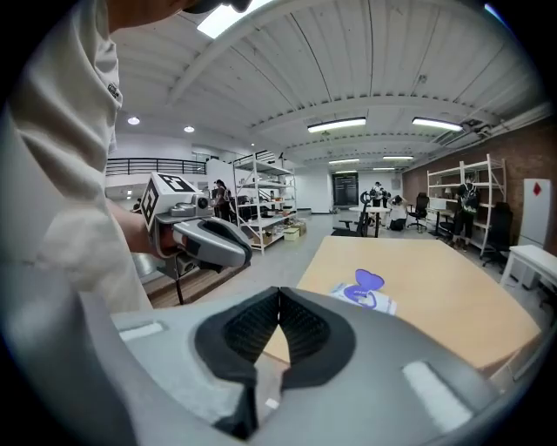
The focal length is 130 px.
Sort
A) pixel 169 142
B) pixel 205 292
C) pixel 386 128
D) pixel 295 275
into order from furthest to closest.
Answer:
pixel 169 142
pixel 386 128
pixel 295 275
pixel 205 292

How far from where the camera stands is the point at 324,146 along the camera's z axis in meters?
3.92

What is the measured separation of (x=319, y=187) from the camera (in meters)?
5.77

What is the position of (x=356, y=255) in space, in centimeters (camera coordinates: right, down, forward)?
(46.9, 20.4, 71.7)

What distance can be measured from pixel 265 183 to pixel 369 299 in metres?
2.70

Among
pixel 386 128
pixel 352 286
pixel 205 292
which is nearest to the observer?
pixel 352 286

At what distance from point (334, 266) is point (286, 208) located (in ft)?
11.12

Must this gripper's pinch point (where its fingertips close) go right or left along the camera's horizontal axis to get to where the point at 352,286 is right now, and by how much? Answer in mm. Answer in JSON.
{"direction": "right", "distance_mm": 261}

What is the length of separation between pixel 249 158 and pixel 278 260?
7.61 meters

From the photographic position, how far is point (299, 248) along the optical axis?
2905mm

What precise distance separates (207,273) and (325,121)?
410.3 centimetres

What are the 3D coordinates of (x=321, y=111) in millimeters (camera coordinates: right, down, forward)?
(825, -2155, 2044)

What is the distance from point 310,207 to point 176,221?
6.25 m

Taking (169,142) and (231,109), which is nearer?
(231,109)

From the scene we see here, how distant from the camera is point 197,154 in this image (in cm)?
756.2

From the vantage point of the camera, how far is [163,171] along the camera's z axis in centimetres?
535.2

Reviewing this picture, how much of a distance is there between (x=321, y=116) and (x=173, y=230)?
3.58 meters

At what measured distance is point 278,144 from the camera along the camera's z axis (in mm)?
4059

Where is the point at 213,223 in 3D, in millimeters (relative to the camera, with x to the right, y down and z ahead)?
(-100, 2, 187)

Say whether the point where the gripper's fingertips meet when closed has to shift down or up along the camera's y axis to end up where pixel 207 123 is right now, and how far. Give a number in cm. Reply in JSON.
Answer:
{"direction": "up", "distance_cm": 209.0}

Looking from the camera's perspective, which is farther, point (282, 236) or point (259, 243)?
point (282, 236)

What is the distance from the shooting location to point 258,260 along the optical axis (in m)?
2.47

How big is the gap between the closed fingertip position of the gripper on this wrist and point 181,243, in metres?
0.12

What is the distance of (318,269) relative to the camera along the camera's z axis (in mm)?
625

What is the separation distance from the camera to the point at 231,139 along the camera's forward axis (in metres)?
7.73

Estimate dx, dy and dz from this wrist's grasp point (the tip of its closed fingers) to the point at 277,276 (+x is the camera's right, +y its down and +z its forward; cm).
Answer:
(-2.6, 78.2, 181.3)

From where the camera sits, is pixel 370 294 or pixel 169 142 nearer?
pixel 370 294
